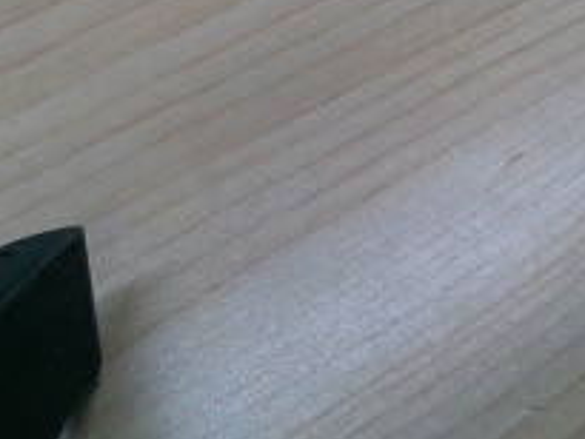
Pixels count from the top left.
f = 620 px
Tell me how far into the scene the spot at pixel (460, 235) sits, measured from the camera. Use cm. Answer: Somewhere near 13.3 cm.
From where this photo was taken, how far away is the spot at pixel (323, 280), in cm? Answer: The depth is 13.0 cm.
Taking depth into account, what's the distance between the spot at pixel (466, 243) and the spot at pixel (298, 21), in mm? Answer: That's roughly 72 mm.
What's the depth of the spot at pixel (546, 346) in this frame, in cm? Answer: 12.2 cm from the camera.
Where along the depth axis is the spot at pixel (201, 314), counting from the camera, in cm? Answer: The depth is 12.8 cm.
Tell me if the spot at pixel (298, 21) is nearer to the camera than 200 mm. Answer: Yes.
